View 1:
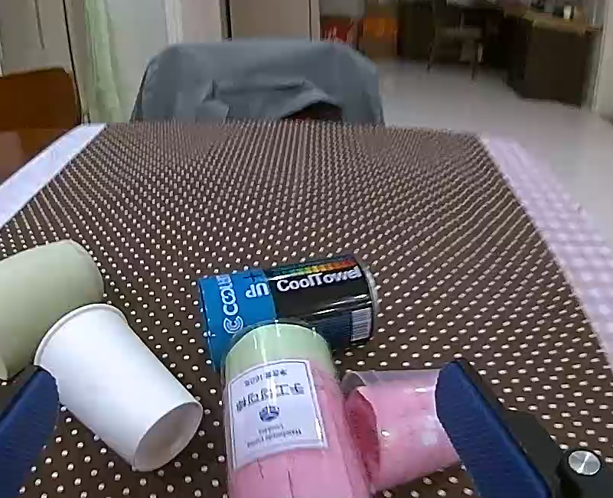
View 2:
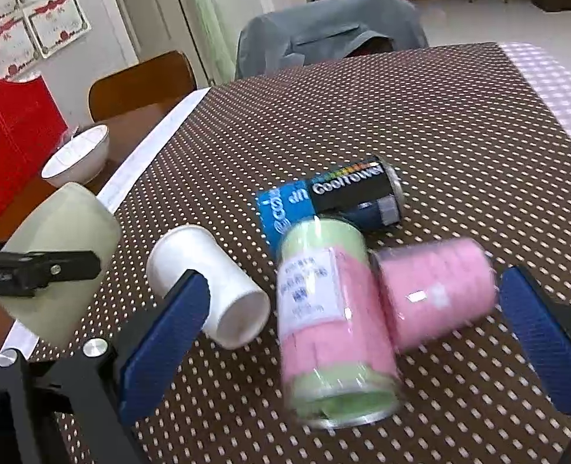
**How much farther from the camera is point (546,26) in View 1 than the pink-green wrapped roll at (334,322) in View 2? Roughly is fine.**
289 cm.

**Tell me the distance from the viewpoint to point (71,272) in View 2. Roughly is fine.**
Roughly 20 cm.

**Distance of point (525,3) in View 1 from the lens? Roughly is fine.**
Roughly 394 cm.

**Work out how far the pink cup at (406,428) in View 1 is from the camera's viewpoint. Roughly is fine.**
Roughly 22 cm.

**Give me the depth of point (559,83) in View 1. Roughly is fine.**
Roughly 332 cm.

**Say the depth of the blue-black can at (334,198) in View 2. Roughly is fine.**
Roughly 28 cm.

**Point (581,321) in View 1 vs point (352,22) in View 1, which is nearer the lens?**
Point (581,321) in View 1.

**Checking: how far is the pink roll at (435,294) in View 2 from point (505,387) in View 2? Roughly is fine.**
Roughly 8 cm.

